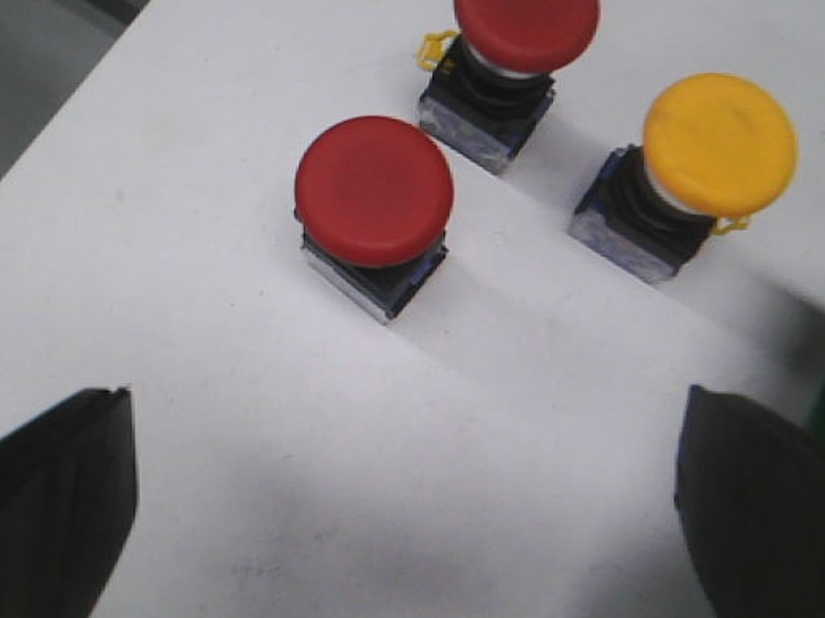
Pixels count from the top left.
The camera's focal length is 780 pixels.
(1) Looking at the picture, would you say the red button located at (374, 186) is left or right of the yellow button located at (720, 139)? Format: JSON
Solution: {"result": "left"}
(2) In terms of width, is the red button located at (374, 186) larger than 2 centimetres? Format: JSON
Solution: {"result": true}
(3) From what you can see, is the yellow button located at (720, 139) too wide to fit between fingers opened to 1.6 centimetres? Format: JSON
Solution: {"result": true}
